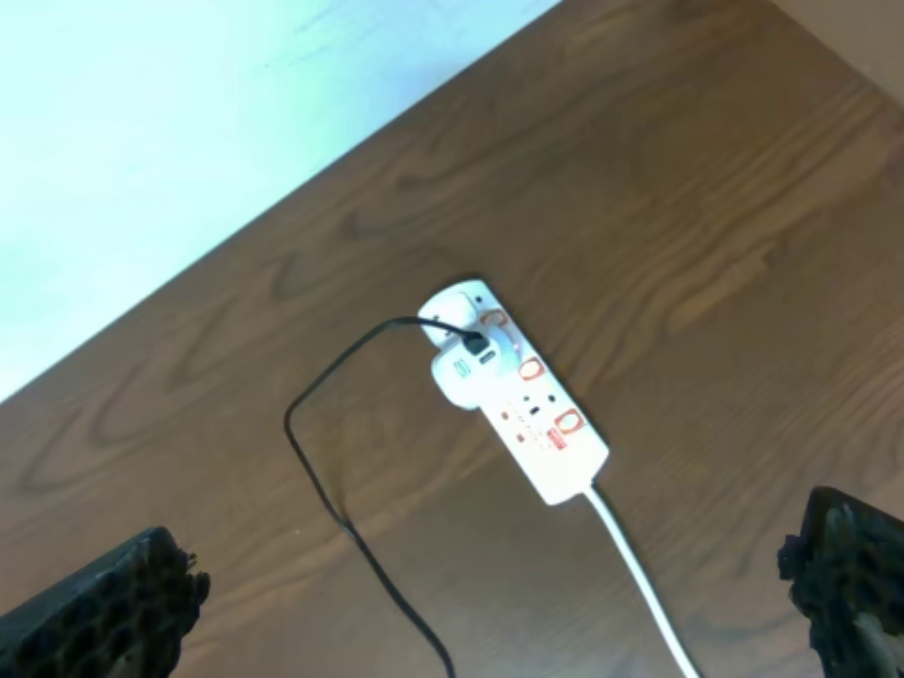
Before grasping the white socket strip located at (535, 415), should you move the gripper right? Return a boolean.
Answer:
true
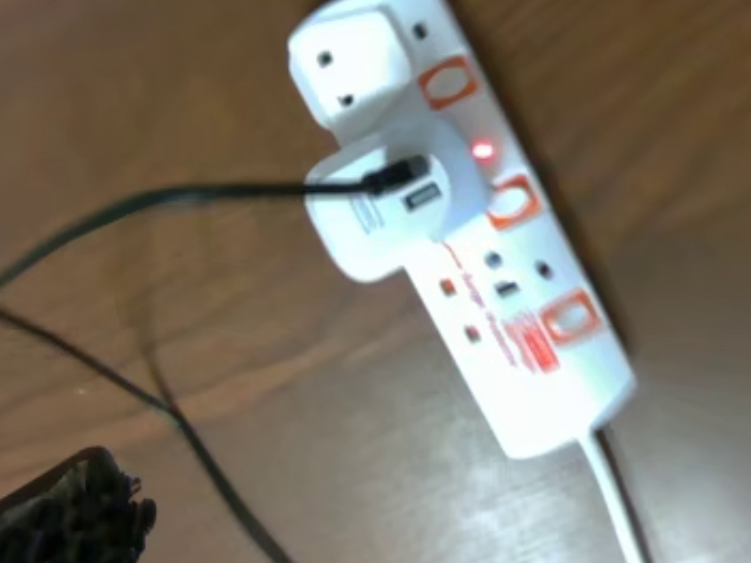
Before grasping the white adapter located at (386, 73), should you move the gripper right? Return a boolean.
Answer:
false
